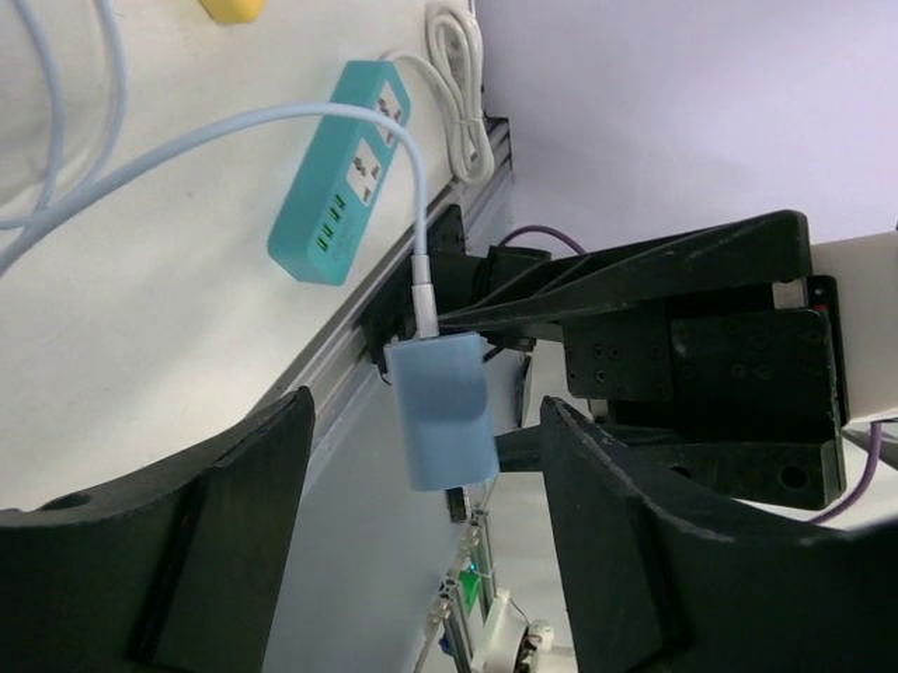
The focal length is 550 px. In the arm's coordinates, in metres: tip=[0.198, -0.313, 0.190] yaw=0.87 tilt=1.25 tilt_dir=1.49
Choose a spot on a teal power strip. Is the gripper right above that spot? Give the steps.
Teal power strip: pixel (341, 175)
Where the gripper would land: (425, 405)
Offset right in the picture ≈ 0.184 m (measured parallel to the ground, though from here the point appears left of the landing spot)
Offset up in the picture ≈ 0.057 m
Picture right, in the arm's axes = (cos(yaw), sin(yaw)) = (cos(0.87), sin(0.87)) = (0.645, 0.764)
Picture up, in the arm's axes = (-sin(yaw), cos(yaw)) = (-0.764, 0.645)
Move = offset right × picture right + offset up × picture up = 0.184 × (0.645, 0.764) + 0.057 × (-0.764, 0.645) = (0.075, 0.177) m
Target = tip + move = (0.198, -0.313) + (0.075, 0.177) = (0.273, -0.136) m
Length of the move = √(0.075² + 0.177²) = 0.192 m
Lined up (within 0.02 m)? 0.192 ≥ 0.02, so no
